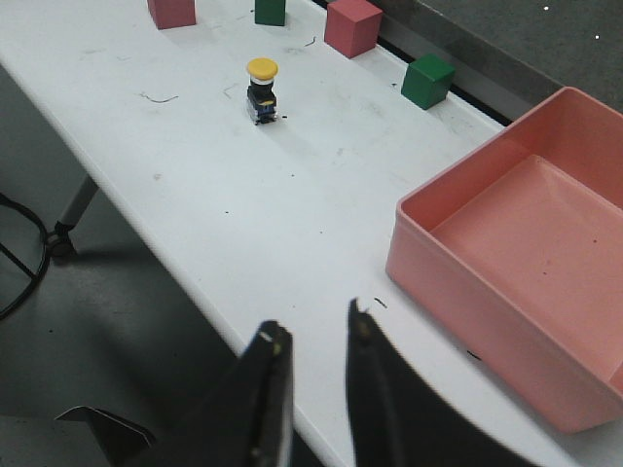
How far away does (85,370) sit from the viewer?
113.2 centimetres

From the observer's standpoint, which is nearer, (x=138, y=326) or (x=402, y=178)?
(x=402, y=178)

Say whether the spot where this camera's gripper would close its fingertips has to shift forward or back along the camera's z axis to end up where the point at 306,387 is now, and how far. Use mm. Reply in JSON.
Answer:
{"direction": "forward", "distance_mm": 307}

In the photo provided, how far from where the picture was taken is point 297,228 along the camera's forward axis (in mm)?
531

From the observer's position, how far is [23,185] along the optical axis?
144.5 cm

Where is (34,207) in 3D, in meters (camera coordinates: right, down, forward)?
(-0.793, -0.042, 1.400)

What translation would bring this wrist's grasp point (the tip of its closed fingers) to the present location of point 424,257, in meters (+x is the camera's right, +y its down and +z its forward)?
(0.101, -0.001, 0.311)

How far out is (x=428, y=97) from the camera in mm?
663

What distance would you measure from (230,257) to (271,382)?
0.42 meters

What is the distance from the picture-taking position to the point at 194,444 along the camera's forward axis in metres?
0.07

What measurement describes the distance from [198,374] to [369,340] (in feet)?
3.74

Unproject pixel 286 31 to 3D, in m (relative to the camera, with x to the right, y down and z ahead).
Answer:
(-0.035, -0.304, 0.768)

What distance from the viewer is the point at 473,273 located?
38.9 cm

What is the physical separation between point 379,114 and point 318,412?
16.19 inches

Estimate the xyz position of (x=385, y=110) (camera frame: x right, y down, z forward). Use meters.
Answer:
(0.109, -0.157, 0.672)

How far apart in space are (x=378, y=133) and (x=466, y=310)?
0.30 meters

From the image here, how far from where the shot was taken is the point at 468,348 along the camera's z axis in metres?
0.46

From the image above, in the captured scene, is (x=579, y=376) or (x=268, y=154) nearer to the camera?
(x=579, y=376)

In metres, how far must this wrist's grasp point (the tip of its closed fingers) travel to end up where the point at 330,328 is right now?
0.35

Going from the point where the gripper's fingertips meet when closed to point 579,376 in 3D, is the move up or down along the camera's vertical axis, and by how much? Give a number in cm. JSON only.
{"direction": "down", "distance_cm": 8.2}

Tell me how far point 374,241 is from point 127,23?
51.6 cm

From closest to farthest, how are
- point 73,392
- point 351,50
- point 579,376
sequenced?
point 579,376, point 351,50, point 73,392

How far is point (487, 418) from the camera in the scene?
0.42 metres

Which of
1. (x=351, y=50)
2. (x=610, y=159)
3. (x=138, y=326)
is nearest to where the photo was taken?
(x=610, y=159)

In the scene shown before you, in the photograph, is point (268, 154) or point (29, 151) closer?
point (268, 154)

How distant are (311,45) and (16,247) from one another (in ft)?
3.42

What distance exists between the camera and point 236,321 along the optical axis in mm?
455
